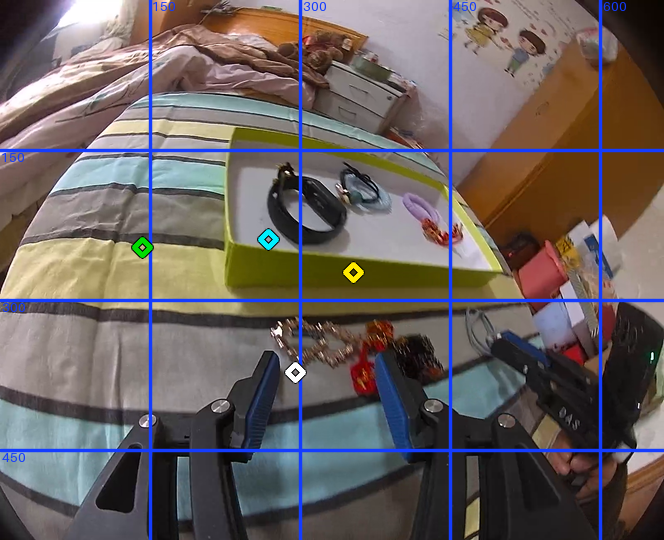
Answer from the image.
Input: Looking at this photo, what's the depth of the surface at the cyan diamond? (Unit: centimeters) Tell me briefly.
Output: I'd estimate 16.5 centimeters.
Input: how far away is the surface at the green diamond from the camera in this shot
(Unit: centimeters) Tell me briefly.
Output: The camera is 12.1 centimeters from the surface at the green diamond.
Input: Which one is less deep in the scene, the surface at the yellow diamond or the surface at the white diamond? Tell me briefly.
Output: The surface at the white diamond is closer.
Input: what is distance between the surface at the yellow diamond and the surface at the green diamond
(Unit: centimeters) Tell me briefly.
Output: Just about 13.1 centimeters.
